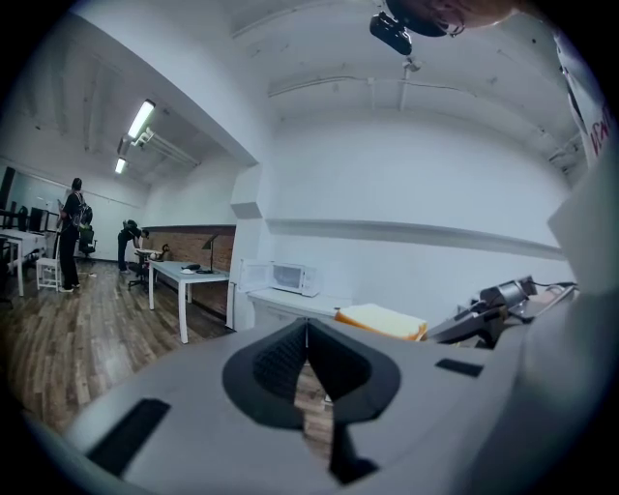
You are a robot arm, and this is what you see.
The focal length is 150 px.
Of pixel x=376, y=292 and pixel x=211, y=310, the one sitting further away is pixel x=211, y=310.
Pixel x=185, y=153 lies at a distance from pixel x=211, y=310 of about 3.04 m.
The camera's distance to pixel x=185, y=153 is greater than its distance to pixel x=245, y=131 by 0.84 m.
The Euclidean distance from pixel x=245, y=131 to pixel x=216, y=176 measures 1.24 m.
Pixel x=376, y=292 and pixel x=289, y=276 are 0.85 m apart.
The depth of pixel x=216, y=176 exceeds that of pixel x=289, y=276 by 0.81 m.
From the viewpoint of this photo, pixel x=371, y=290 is 1.33 m away.
